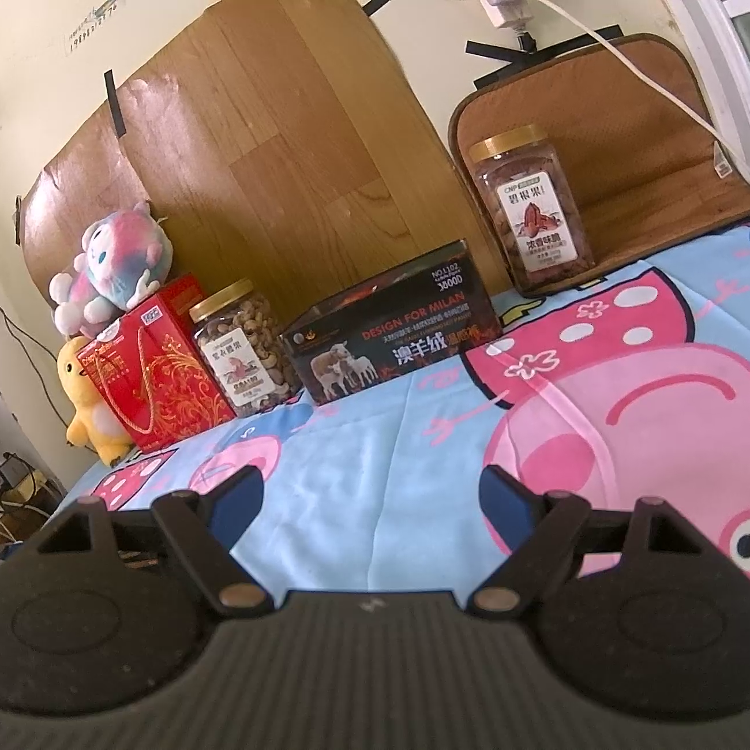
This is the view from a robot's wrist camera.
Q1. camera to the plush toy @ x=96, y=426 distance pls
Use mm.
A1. 600

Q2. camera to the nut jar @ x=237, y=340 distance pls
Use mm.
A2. 481

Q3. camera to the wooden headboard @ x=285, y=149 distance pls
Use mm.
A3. 501

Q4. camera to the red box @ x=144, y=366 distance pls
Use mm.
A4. 501

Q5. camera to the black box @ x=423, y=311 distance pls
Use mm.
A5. 374

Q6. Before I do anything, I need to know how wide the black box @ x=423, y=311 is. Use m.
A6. 0.194

